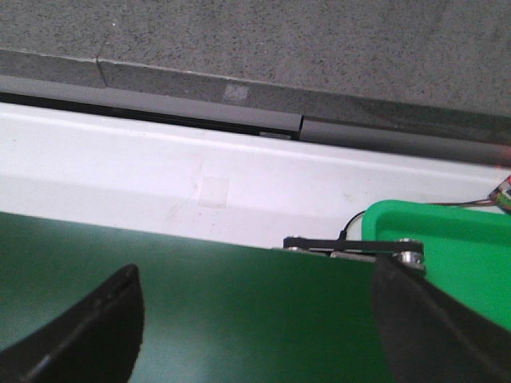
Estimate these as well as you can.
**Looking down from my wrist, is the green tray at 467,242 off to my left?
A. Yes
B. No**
B

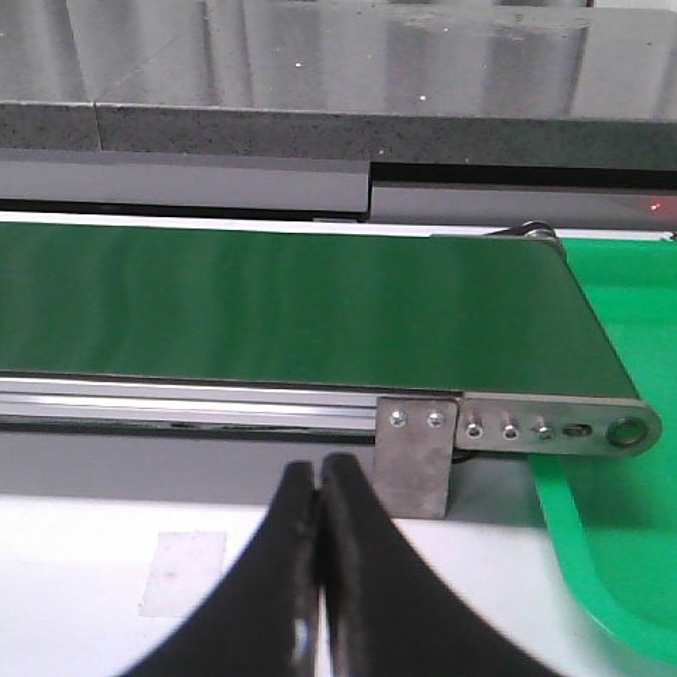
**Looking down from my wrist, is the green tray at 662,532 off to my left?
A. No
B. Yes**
A

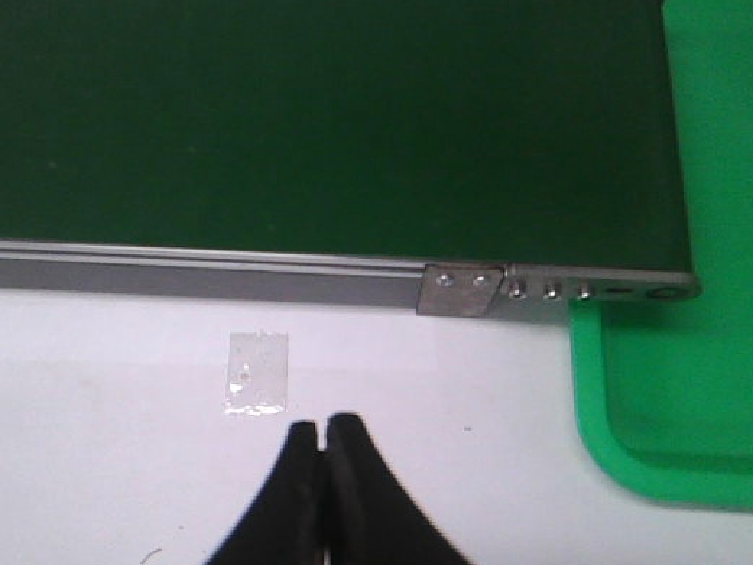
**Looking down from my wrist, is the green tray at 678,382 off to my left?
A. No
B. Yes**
A

